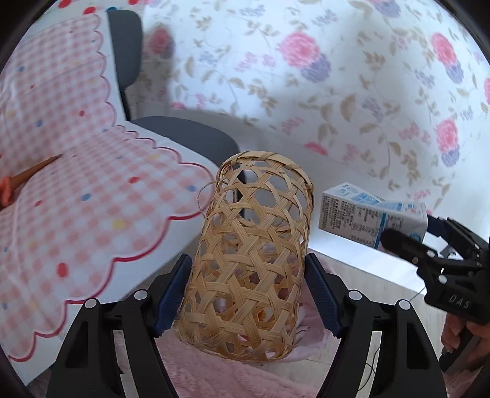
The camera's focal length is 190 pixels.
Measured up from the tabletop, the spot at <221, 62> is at 5.4 inches.
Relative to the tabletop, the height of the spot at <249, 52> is 7.0 inches.
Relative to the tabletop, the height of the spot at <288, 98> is 2.5 inches.
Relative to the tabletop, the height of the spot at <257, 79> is 3.9 inches.
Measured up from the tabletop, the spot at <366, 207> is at 2.7 inches.
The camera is 5.8 inches above the tabletop.
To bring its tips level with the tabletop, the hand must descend 1.2 inches.
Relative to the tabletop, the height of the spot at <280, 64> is 6.2 inches.
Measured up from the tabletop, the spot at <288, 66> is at 6.2 inches.
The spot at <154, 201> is 0.0 inches above the tabletop.
